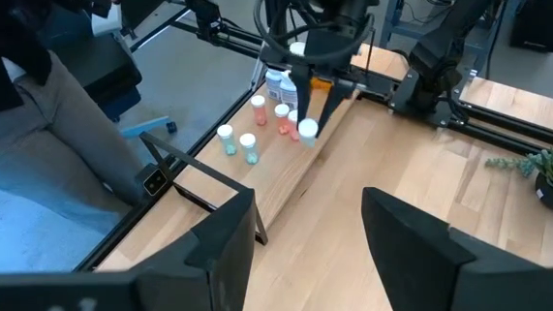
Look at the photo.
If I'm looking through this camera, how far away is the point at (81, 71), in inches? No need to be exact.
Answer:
Approximately 47 inches.
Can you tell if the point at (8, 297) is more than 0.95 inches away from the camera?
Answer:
Yes.
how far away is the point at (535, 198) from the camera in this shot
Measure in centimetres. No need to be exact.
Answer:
Approximately 54 centimetres.
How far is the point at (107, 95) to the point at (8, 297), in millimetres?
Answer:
Approximately 1369 millimetres.
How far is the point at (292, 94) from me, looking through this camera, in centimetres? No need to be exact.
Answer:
Approximately 61 centimetres.
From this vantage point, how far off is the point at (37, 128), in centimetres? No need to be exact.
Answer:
Approximately 76 centimetres.
